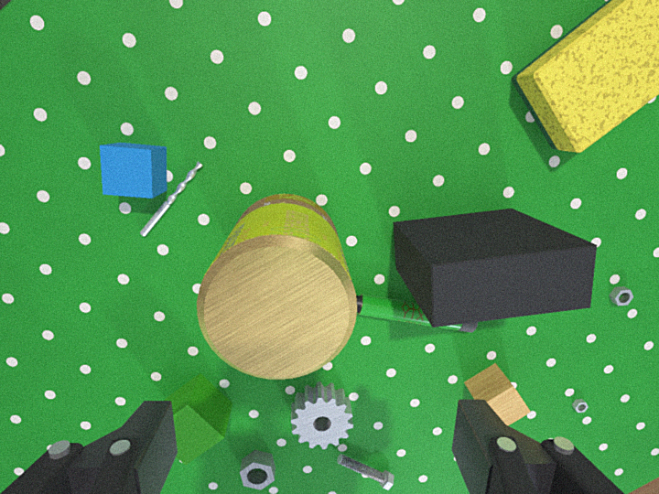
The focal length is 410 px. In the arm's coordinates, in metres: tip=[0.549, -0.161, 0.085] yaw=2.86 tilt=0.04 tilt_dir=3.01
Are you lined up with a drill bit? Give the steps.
Drill bit: pixel (168, 201)
Where the gripper would land: (311, 327)
Gap right in the picture ≈ -0.093 m
Gap up in the picture ≈ 0.038 m
Picture right, in the arm's axes = (cos(yaw), sin(yaw)) = (cos(2.86), sin(2.86)) = (-0.961, 0.278)
Picture up, in the arm's axes = (-sin(yaw), cos(yaw)) = (-0.278, -0.961)
Move = gap right × picture right + gap up × picture up = -0.093 × (-0.961, 0.278) + 0.038 × (-0.278, -0.961) = (0.079, -0.062) m
Goal = tip + move = (0.549, -0.161) + (0.079, -0.062) = (0.628, -0.223) m
Distance to move = √(0.079² + (-0.062)²) = 0.100 m
Lined up (within 0.02 m)? 0.100 ≥ 0.02, so no
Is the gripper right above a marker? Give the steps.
Marker: pixel (400, 311)
Where the gripper would land: (311, 327)
Gap right in the picture ≈ 0.067 m
Gap up in the picture ≈ -0.041 m (measured in the arm's xy plane; from this camera angle, the point appears above the landing spot)
Picture right, in the arm's axes = (cos(yaw), sin(yaw)) = (cos(2.86), sin(2.86)) = (-0.961, 0.278)
Picture up, in the arm's axes = (-sin(yaw), cos(yaw)) = (-0.278, -0.961)
Move = gap right × picture right + gap up × picture up = 0.067 × (-0.961, 0.278) + (-0.041) × (-0.278, -0.961) = (-0.053, 0.058) m
Goal = tip + move = (0.549, -0.161) + (-0.053, 0.058) = (0.496, -0.103) m
Distance to move = √((-0.053)² + 0.058²) = 0.079 m
Lined up (within 0.02 m)? 0.079 ≥ 0.02, so no
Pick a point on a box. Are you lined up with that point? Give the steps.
Box: pixel (492, 266)
Where the gripper would land: (311, 327)
Gap right in the picture ≈ 0.093 m
Gap up in the picture ≈ 0.022 m
Picture right, in the arm's axes = (cos(yaw), sin(yaw)) = (cos(2.86), sin(2.86)) = (-0.961, 0.278)
Picture up, in the arm's axes = (-sin(yaw), cos(yaw)) = (-0.278, -0.961)
Move = gap right × picture right + gap up × picture up = 0.093 × (-0.961, 0.278) + 0.022 × (-0.278, -0.961) = (-0.095, 0.005) m
Goal = tip + move = (0.549, -0.161) + (-0.095, 0.005) = (0.454, -0.156) m
Distance to move = √((-0.095)² + 0.005²) = 0.095 m
Lined up (within 0.02 m)? 0.095 ≥ 0.02, so no
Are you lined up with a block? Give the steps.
Block: pixel (199, 417)
Where the gripper would land: (311, 327)
Gap right in the picture ≈ -0.077 m
Gap up in the picture ≈ -0.109 m
Picture right, in the arm's axes = (cos(yaw), sin(yaw)) = (cos(2.86), sin(2.86)) = (-0.961, 0.278)
Picture up, in the arm's axes = (-sin(yaw), cos(yaw)) = (-0.278, -0.961)
Move = gap right × picture right + gap up × picture up = -0.077 × (-0.961, 0.278) + (-0.109) × (-0.278, -0.961) = (0.104, 0.083) m
Goal = tip + move = (0.549, -0.161) + (0.104, 0.083) = (0.653, -0.078) m
Distance to move = √(0.104² + 0.083²) = 0.133 m
Lined up (within 0.02 m)? 0.133 ≥ 0.02, so no
